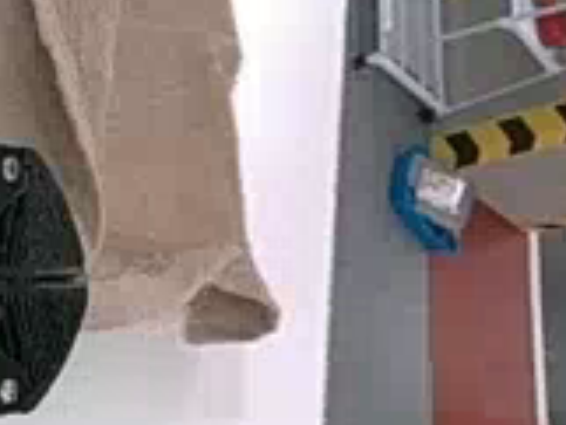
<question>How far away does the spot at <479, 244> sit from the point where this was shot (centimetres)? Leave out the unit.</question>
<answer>272.4</answer>
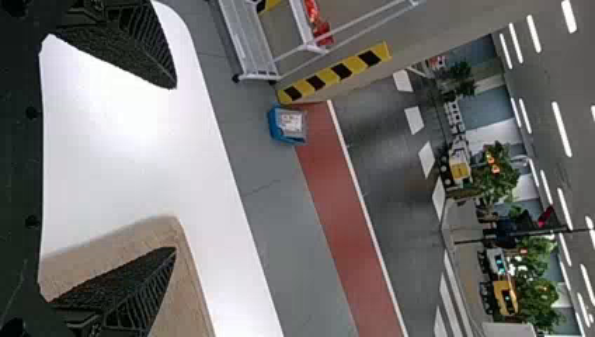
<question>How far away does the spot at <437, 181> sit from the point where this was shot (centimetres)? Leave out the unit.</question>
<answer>732.6</answer>
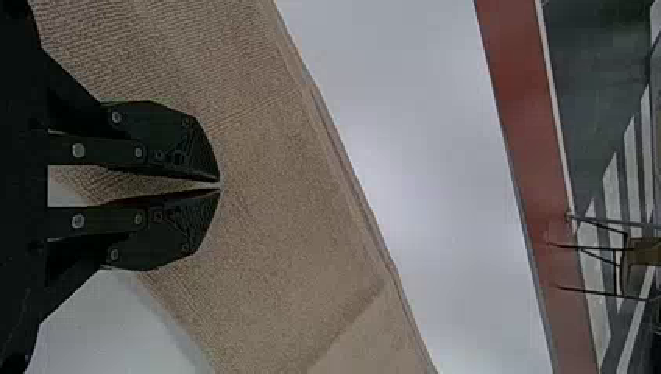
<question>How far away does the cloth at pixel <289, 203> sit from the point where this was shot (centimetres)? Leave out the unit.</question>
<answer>26.8</answer>
